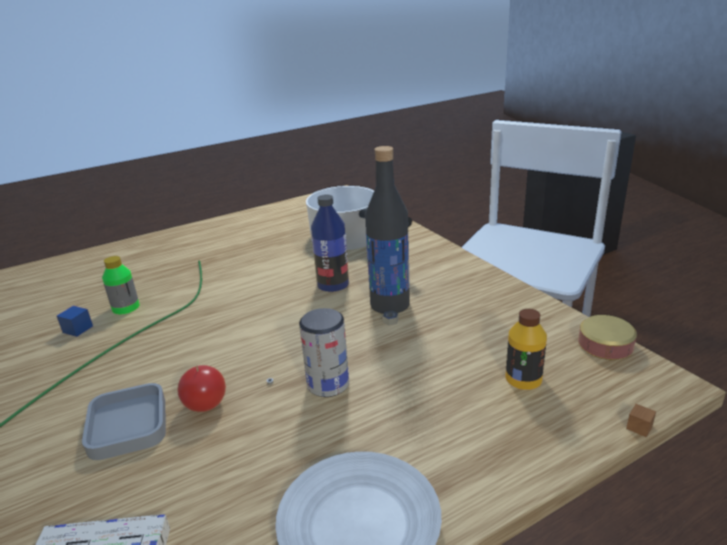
- line length the point at (x=316, y=255) to the block at (x=641, y=420): 62.9 cm
- real distance the can at (x=324, y=351) to the tray at (x=124, y=421): 31.1 cm
- distance camera to the block at (x=641, y=420): 75.4 cm
- closest between the tray at (x=124, y=421) and the point at (x=374, y=524): The point at (x=374, y=524)
- camera range to the point at (x=193, y=533): 66.7 cm
- depth reading for the can at (x=324, y=351): 82.2 cm
